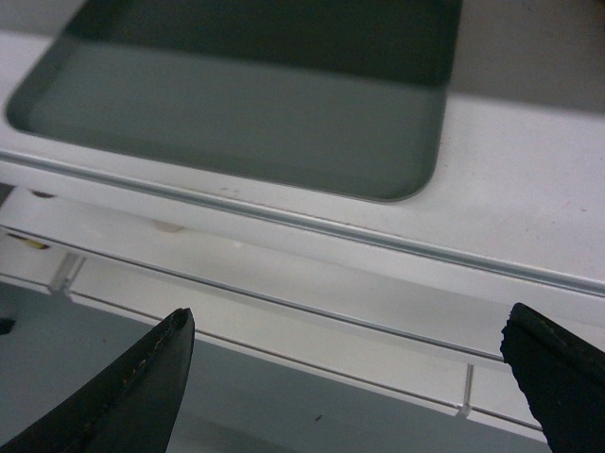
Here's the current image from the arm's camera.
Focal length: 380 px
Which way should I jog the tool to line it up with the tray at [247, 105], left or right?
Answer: left
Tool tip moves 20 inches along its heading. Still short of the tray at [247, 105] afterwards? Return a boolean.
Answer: False
